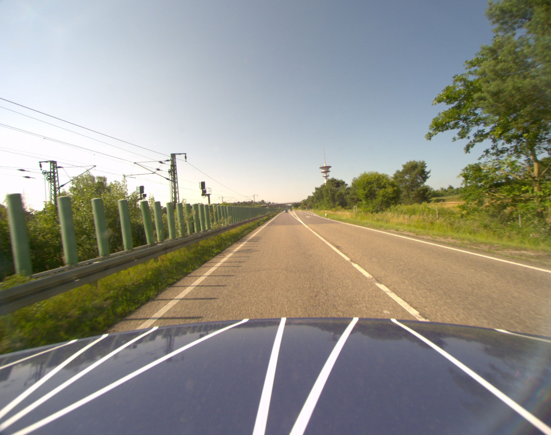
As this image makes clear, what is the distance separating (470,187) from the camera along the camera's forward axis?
11394mm

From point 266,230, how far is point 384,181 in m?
13.8

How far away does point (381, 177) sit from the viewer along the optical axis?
22166 mm

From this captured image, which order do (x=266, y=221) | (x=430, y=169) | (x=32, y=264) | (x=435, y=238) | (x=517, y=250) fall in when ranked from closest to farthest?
1. (x=32, y=264)
2. (x=517, y=250)
3. (x=435, y=238)
4. (x=266, y=221)
5. (x=430, y=169)

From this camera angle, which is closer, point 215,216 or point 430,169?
point 215,216

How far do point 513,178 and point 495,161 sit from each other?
2445 millimetres

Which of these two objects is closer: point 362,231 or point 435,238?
point 435,238

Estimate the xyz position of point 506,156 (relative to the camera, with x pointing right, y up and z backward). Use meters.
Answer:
(10.19, 2.67, -8.92)

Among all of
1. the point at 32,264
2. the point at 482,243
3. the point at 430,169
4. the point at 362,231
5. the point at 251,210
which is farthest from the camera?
the point at 430,169

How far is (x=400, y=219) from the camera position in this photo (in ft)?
49.3

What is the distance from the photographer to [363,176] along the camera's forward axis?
23744 mm

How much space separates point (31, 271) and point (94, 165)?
25.5m

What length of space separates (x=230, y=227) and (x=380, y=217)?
1235 cm

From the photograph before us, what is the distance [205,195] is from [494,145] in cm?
3457

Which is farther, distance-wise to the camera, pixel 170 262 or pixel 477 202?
pixel 477 202

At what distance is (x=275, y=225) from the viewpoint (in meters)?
21.0

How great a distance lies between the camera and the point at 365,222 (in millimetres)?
18624

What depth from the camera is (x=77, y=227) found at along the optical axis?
270 inches

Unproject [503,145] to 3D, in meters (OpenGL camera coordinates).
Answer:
(9.66, 3.03, -8.58)

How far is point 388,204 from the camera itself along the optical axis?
21.3 m

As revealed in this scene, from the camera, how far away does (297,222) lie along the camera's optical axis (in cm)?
2267

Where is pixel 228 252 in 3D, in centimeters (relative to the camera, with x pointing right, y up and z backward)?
(-188, -140, -871)

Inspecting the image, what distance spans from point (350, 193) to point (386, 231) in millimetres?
63775
